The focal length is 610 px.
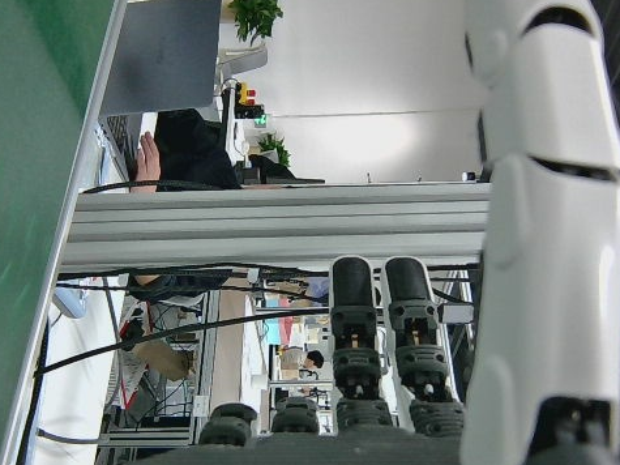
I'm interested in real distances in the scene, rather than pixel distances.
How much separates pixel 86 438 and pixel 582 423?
3.658ft

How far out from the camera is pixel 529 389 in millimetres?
73

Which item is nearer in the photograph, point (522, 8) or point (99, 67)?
point (522, 8)

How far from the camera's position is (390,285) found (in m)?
0.238

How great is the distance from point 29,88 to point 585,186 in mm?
278

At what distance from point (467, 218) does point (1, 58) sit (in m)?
0.332

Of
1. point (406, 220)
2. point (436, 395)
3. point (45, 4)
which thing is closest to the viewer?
point (436, 395)

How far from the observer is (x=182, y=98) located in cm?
113.4

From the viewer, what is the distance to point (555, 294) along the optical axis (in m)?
0.073

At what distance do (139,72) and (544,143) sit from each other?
1190 mm

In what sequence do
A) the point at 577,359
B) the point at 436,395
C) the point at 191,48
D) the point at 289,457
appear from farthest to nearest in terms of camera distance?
the point at 191,48
the point at 436,395
the point at 289,457
the point at 577,359

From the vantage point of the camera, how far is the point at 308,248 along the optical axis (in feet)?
1.538

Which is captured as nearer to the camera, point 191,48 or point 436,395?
point 436,395

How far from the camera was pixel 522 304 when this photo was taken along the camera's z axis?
0.076 m

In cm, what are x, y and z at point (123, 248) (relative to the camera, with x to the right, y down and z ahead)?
(-14.8, 1.3, 47.7)

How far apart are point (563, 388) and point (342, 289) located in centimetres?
15.9

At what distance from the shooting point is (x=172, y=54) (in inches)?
47.05

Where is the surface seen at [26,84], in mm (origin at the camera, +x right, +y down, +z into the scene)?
(-134, -70, 288)

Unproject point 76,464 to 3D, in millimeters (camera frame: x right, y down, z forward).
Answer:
(-394, 391, 992)

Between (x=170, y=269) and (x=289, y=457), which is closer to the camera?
(x=289, y=457)

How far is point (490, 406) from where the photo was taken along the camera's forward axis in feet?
0.252

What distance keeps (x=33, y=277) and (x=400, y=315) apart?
0.578 ft

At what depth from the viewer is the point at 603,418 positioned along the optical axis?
2.76 inches
